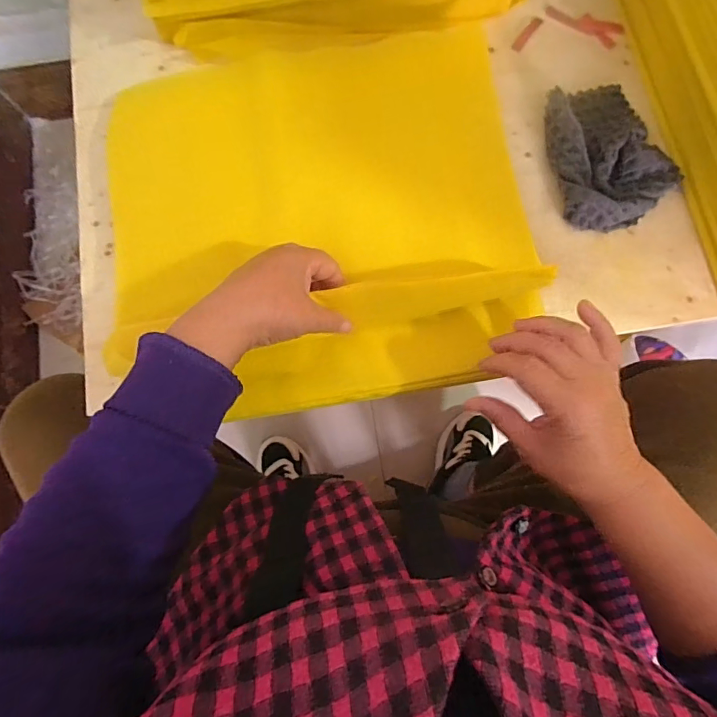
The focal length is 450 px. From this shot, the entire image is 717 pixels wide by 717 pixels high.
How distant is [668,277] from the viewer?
41.2cm

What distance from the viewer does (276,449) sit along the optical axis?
2.487 feet

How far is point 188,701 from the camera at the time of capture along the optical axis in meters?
0.184

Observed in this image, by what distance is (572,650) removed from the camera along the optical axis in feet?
0.666

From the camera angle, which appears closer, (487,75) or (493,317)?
(493,317)

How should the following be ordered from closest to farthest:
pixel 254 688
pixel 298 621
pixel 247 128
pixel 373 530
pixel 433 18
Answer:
pixel 254 688
pixel 298 621
pixel 373 530
pixel 247 128
pixel 433 18

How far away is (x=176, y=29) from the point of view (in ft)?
1.510

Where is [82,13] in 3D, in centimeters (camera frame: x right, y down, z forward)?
(-29.8, -37.3, 50.1)

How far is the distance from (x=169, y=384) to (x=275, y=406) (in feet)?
0.413

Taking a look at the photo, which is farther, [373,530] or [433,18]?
[433,18]

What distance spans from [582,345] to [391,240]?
0.602 ft

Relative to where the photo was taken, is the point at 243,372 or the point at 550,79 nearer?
the point at 243,372

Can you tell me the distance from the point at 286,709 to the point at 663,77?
1.867 ft

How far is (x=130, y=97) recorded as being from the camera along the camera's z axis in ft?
1.388

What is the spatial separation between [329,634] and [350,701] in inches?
1.34

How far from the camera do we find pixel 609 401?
0.950 feet

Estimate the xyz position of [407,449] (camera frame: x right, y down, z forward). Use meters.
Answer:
(0.089, 0.162, 0.801)

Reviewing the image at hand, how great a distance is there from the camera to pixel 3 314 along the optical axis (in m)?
0.798

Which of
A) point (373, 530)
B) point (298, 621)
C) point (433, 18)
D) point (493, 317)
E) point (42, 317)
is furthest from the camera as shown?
point (42, 317)

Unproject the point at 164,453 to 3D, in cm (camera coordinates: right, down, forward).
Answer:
(-11.1, 5.4, 26.3)

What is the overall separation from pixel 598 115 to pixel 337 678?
502 millimetres

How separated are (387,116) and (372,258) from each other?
0.136 m

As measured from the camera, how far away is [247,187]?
41.0 centimetres
